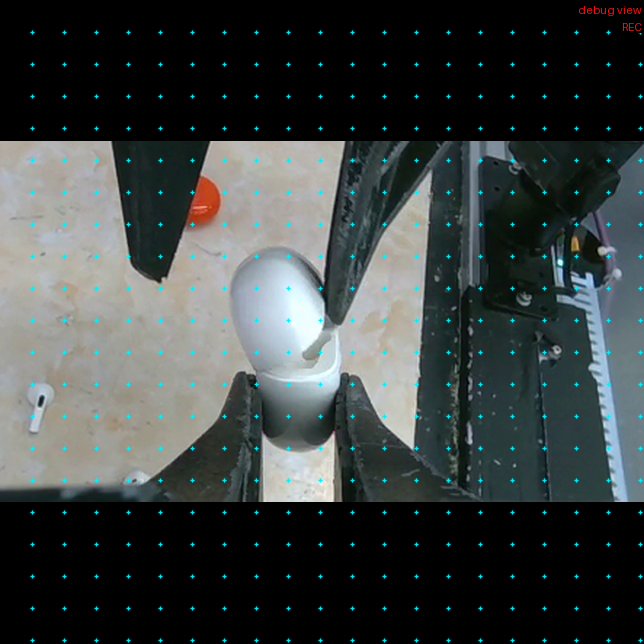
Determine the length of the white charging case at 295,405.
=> 4.8 cm.
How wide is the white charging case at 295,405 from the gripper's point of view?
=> About 2.2 cm, judging by the image.
